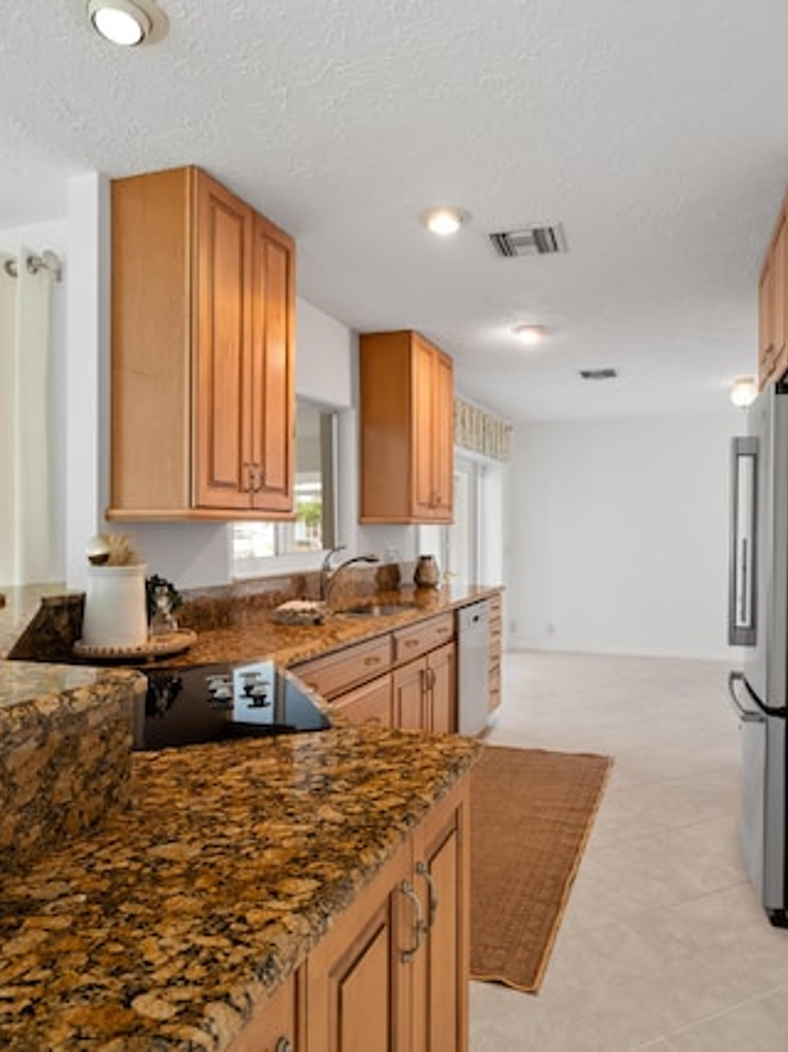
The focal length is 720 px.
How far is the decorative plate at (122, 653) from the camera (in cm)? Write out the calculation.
Opposite edges: (75, 656), (196, 641)
Real size ≈ 35.2 cm
Size in pixels = sqrt((196 - 75)^2 + (656 - 641)^2) = 122 px
Depth = focal length * real size / size in pixels = 720 * 35.2 / 122 = 207.7 cm
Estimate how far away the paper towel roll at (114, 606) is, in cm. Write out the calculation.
Opposite edges: (114, 565), (114, 648)
Real size ≈ 24.2 cm
Size in pixels = 648 - 565 = 83 px
Depth = focal length * real size / size in pixels = 720 * 24.2 / 83 = 209.9 cm
